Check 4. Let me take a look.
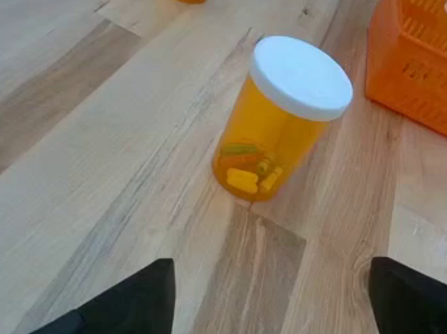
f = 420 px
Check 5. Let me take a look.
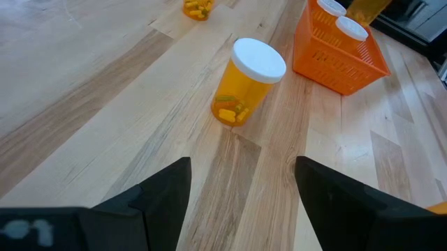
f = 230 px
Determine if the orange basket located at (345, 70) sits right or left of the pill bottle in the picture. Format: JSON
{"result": "right"}
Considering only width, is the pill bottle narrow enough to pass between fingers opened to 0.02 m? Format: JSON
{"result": false}
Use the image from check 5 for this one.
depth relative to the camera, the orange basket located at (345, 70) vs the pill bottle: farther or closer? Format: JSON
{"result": "farther"}
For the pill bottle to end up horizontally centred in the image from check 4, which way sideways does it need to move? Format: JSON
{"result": "left"}
